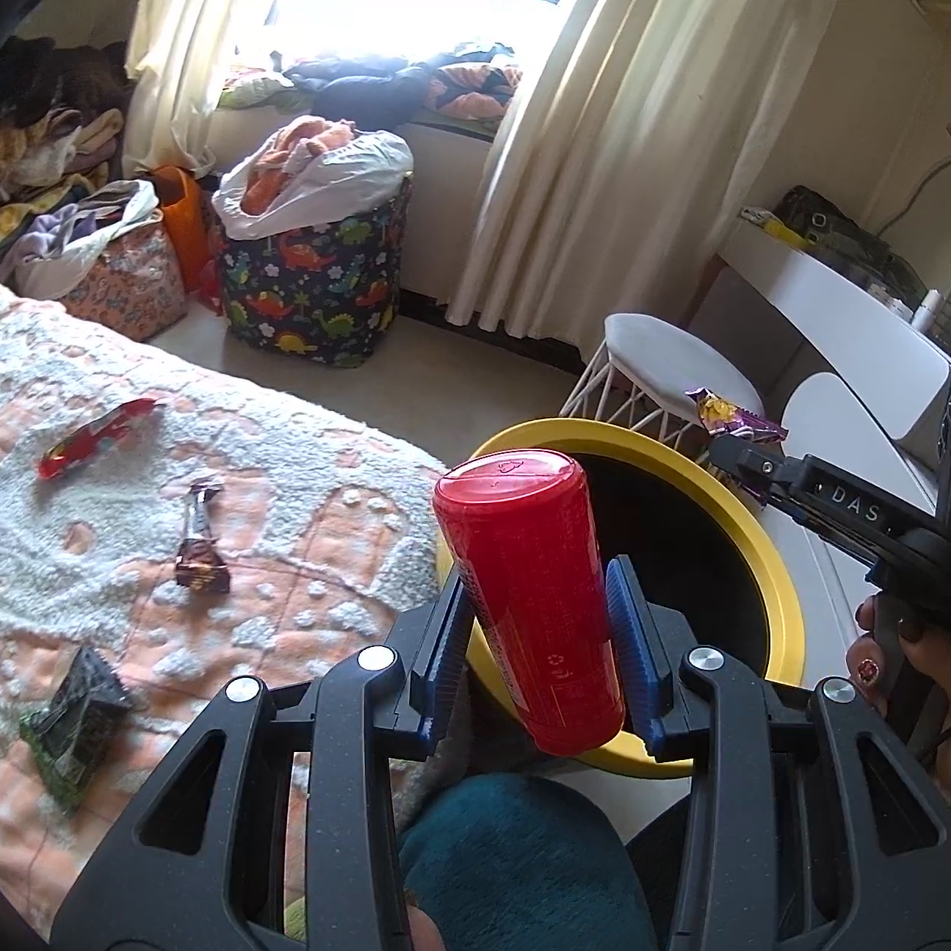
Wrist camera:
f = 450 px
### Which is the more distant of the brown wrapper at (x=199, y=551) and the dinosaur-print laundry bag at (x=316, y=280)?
The dinosaur-print laundry bag.

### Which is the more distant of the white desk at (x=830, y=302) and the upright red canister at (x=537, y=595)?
The white desk.

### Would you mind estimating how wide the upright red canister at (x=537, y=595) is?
Roughly 3.1 cm.

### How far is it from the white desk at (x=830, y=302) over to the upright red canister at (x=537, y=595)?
Roughly 84.3 cm.

